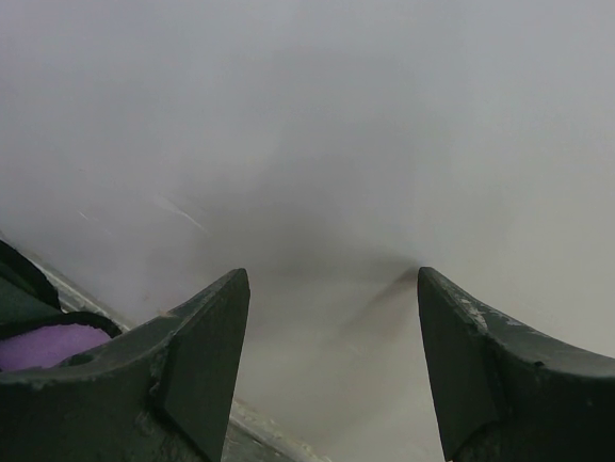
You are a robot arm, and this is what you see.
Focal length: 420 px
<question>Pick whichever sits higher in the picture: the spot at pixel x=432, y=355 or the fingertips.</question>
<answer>the fingertips</answer>
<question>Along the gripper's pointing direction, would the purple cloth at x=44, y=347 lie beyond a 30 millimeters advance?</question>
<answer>no</answer>
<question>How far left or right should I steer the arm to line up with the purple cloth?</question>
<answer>left by 158 millimeters</answer>
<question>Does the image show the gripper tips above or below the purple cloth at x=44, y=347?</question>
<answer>above</answer>
